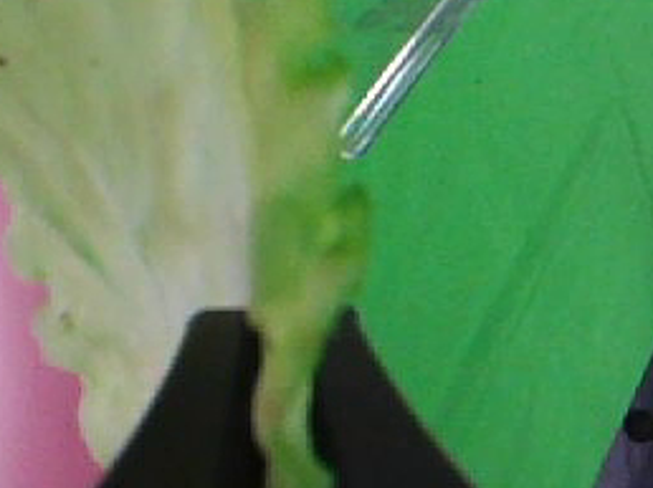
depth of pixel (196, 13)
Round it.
4 inches
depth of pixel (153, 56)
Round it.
5 inches
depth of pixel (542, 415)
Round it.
17 inches
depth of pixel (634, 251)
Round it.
20 inches
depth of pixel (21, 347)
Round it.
9 inches
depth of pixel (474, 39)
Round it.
15 inches
